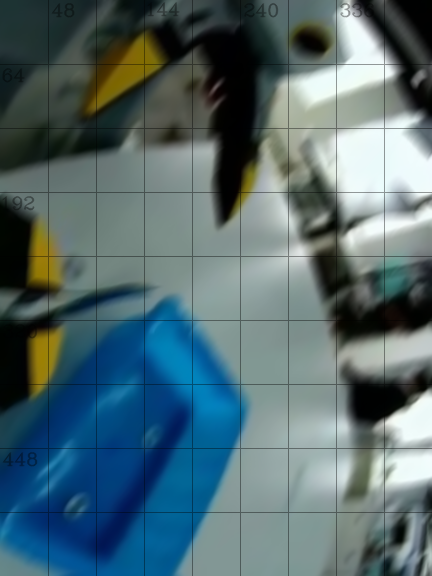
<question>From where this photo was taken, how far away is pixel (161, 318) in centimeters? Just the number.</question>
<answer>16.3</answer>
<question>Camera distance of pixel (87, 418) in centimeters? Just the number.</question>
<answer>11.1</answer>
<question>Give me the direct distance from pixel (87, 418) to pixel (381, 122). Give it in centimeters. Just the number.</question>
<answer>427.6</answer>
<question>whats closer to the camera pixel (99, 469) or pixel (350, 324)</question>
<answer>pixel (99, 469)</answer>
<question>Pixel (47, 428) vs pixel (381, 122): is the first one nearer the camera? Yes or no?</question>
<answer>Yes</answer>
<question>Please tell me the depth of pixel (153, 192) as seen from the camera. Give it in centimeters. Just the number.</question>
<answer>26.6</answer>
